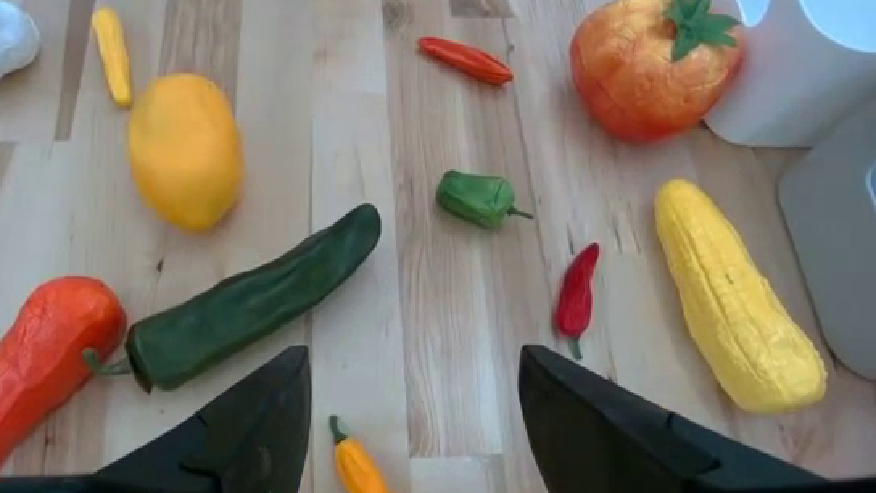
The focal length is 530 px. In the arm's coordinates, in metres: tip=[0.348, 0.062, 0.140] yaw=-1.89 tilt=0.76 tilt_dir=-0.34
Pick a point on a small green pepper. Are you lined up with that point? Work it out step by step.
Small green pepper: at (479, 197)
Where the gripper would land if it went straight down: (384, 443)
Gap right in the image ≈ 0.047 m
Gap up in the image ≈ 0.116 m
Image right, in the arm's axes = (cos(yaw), sin(yaw)) = (cos(-1.89), sin(-1.89)) = (-0.314, -0.949)
Image up, in the arm's axes = (-sin(yaw), cos(yaw)) = (0.949, -0.314)
Move = gap right * image right + gap up * image up = 0.047 * (-0.314, -0.949) + 0.116 * (0.949, -0.314) = (0.095, -0.081) m
Target = tip + move = (0.348, 0.062) + (0.095, -0.081) = (0.443, -0.019) m
Length of the move = sqrt(0.095^2 + (-0.081)^2) = 0.125 m
Lined up (within 0.02 m)? 0.125 >= 0.02, so no
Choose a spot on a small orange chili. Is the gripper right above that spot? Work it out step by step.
Small orange chili: at (367, 480)
Where the gripper would land if it went straight down: (384, 443)
Gap right in the image ≈ -0.007 m
Gap up in the image ≈ -0.017 m
Image right, in the arm's axes = (cos(yaw), sin(yaw)) = (cos(-1.89), sin(-1.89)) = (-0.314, -0.949)
Image up, in the arm's axes = (-sin(yaw), cos(yaw)) = (0.949, -0.314)
Move = gap right * image right + gap up * image up = -0.007 * (-0.314, -0.949) + (-0.017) * (0.949, -0.314) = (-0.014, 0.012) m
Target = tip + move = (0.348, 0.062) + (-0.014, 0.012) = (0.334, 0.074) m
Length of the move = sqrt((-0.014)^2 + 0.012^2) = 0.018 m
Lined up (within 0.02 m)? 0.018 < 0.02, so yes
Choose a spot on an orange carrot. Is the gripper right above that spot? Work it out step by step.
Orange carrot: at (15, 376)
Where the gripper would land if it went straight down: (384, 443)
Gap right in the image ≈ -0.153 m
Gap up in the image ≈ 0.021 m
Image right, in the arm's axes = (cos(yaw), sin(yaw)) = (cos(-1.89), sin(-1.89)) = (-0.314, -0.949)
Image up, in the arm's axes = (-sin(yaw), cos(yaw)) = (0.949, -0.314)
Move = gap right * image right + gap up * image up = -0.153 * (-0.314, -0.949) + 0.021 * (0.949, -0.314) = (0.068, 0.139) m
Target = tip + move = (0.348, 0.062) + (0.068, 0.139) = (0.416, 0.201) m
Length of the move = sqrt(0.068^2 + 0.139^2) = 0.155 m
Lined up (within 0.02 m)? 0.155 >= 0.02, so no
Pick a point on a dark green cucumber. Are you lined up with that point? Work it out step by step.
Dark green cucumber: at (252, 298)
Where the gripper would land if it went straight down: (384, 443)
Gap right in the image ≈ -0.059 m
Gap up in the image ≈ 0.056 m
Image right, in the arm's axes = (cos(yaw), sin(yaw)) = (cos(-1.89), sin(-1.89)) = (-0.314, -0.949)
Image up, in the arm's axes = (-sin(yaw), cos(yaw)) = (0.949, -0.314)
Move = gap right * image right + gap up * image up = -0.059 * (-0.314, -0.949) + 0.056 * (0.949, -0.314) = (0.072, 0.038) m
Target = tip + move = (0.348, 0.062) + (0.072, 0.038) = (0.420, 0.100) m
Length of the move = sqrt(0.072^2 + 0.038^2) = 0.081 m
Lined up (within 0.02 m)? 0.081 >= 0.02, so no
